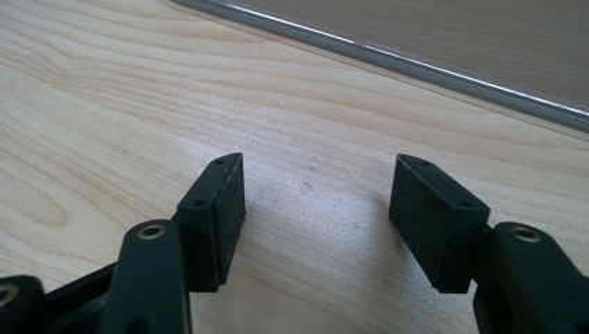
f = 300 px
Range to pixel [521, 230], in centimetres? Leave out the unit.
6.2
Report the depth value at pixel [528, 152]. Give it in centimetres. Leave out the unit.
11.9
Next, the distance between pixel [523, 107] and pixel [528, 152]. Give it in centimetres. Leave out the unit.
2.3
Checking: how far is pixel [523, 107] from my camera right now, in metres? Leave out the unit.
0.129
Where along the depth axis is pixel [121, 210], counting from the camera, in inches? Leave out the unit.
4.2
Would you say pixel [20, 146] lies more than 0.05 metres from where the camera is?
yes
